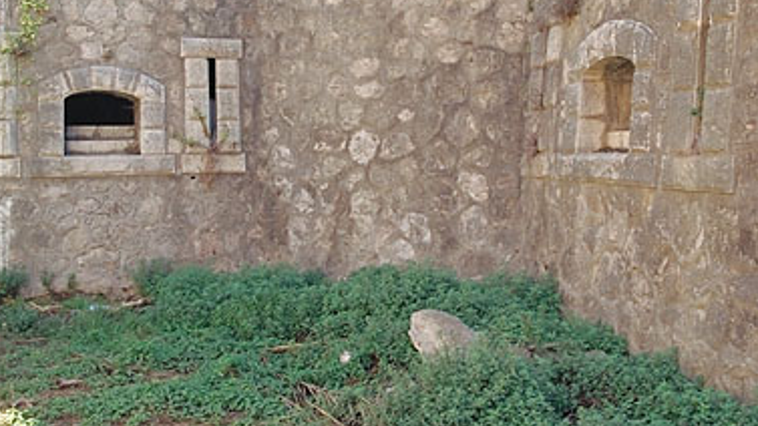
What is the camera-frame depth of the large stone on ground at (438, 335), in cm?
452.0
